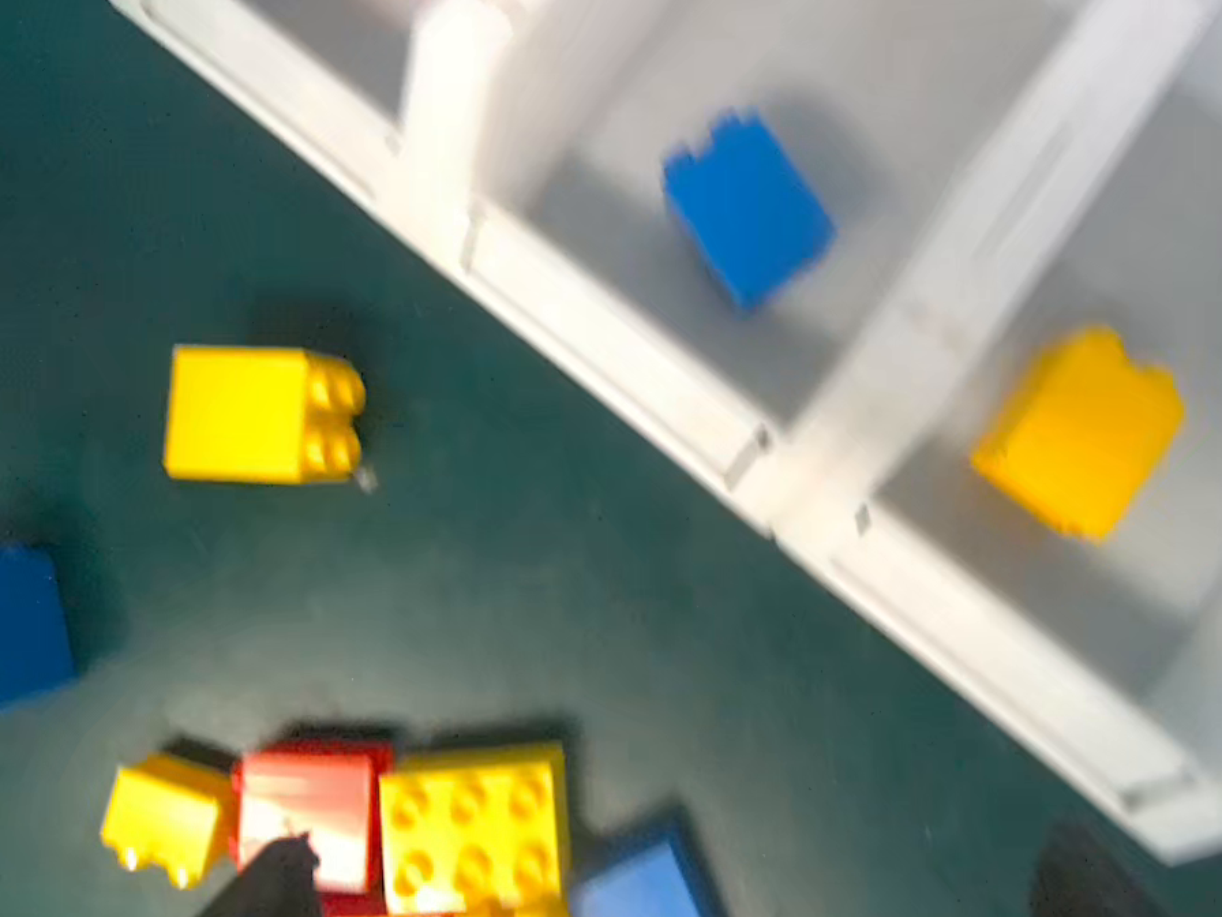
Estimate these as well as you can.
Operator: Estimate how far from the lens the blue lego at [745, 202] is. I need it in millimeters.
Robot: roughly 252 mm
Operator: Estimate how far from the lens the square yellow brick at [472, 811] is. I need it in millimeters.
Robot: roughly 257 mm
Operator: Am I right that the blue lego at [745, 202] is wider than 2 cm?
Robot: yes
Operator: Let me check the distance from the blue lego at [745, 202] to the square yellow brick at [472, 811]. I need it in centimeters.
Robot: roughly 17.5 cm
